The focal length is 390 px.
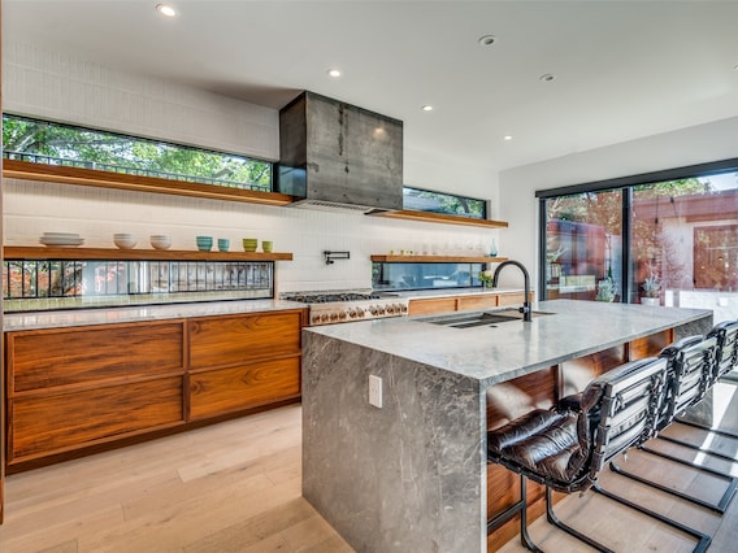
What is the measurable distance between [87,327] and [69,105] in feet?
5.61

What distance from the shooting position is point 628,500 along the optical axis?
1.96 meters

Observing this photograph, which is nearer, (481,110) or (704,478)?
(704,478)

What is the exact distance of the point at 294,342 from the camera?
10.7 feet

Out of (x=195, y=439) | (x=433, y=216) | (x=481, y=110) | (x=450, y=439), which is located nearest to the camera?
(x=450, y=439)

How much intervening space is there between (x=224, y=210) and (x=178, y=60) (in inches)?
48.1

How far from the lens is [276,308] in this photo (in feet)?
10.4

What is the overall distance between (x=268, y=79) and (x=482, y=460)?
3.20 m

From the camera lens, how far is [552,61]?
285 centimetres

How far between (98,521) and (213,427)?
1.07 m

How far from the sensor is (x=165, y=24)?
250cm

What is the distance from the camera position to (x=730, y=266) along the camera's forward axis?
4076 millimetres

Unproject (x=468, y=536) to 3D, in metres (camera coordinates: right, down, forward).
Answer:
(0.31, 0.80, 1.20)

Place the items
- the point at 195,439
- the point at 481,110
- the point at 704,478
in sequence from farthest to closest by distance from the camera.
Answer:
the point at 481,110, the point at 195,439, the point at 704,478

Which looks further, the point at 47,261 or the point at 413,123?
the point at 413,123

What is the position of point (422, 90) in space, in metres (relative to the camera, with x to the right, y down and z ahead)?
(0.46, -1.60, 3.36)

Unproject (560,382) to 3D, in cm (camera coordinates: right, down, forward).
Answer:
(106, 58, 214)

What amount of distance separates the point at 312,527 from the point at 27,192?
2.89 m

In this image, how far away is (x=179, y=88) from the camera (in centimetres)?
337

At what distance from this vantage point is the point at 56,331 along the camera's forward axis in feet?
7.73

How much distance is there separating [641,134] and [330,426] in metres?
4.87

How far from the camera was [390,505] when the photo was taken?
148cm

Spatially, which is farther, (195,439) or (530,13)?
(195,439)
